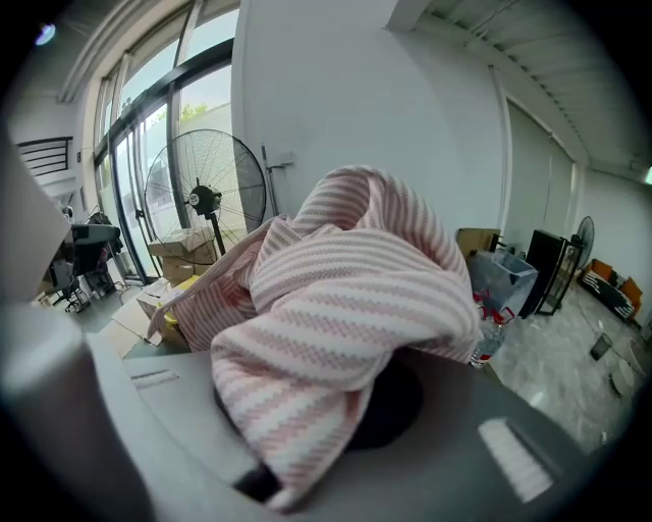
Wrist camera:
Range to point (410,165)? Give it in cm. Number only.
89.0
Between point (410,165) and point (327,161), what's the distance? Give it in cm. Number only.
57.4
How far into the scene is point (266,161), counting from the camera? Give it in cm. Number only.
90.1
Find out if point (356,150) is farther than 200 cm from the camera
no
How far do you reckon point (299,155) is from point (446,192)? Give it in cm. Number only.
112.3
